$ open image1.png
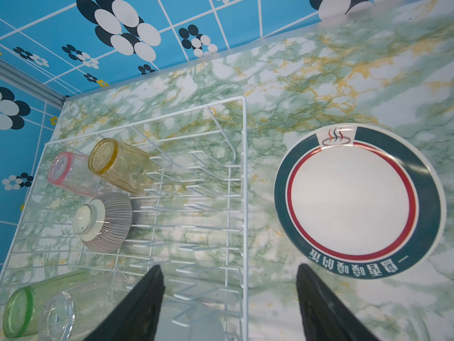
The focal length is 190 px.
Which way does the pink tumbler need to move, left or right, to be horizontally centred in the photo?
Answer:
Right.
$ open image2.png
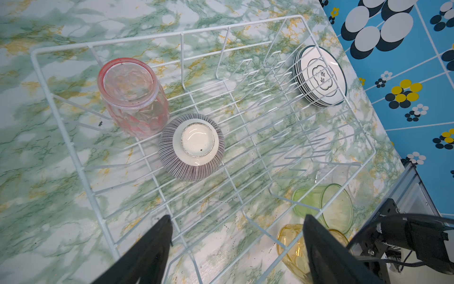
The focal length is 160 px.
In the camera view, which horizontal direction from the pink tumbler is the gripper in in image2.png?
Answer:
Right.
